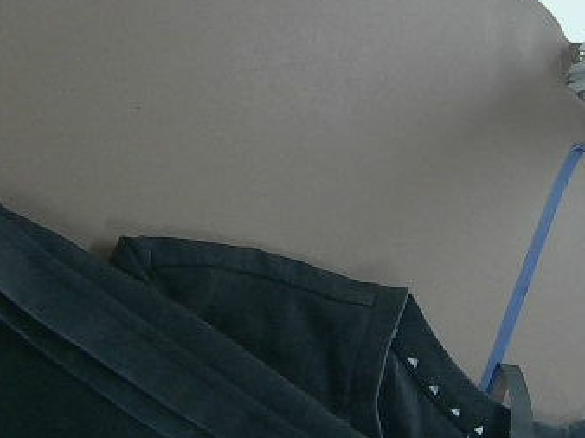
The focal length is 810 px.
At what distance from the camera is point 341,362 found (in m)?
0.393

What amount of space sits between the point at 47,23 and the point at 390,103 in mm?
181

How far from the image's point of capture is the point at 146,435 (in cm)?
34.0

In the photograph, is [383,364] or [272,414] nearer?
[272,414]

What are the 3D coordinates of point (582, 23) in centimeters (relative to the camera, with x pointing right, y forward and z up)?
(25.5, 69.0, 17.2)

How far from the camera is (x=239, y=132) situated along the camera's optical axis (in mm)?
375

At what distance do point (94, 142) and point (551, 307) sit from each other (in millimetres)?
294

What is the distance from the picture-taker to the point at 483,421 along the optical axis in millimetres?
441

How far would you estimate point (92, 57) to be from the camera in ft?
1.108

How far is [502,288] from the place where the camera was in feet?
1.519

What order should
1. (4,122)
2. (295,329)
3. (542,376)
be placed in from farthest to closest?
(542,376)
(295,329)
(4,122)

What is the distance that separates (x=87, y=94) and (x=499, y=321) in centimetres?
26.2

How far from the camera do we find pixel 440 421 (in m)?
0.426

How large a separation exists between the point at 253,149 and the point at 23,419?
15.1cm

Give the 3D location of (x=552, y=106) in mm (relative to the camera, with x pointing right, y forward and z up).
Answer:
(163, 496, 70)

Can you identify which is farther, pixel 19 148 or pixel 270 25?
pixel 270 25

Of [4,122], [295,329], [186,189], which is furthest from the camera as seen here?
[295,329]

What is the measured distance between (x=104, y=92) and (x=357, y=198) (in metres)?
0.139

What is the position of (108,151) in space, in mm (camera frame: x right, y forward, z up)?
(-77, 339, 28)

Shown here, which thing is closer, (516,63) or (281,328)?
(281,328)

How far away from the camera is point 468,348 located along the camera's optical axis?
0.445m

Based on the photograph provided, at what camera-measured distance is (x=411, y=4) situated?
1.437 feet
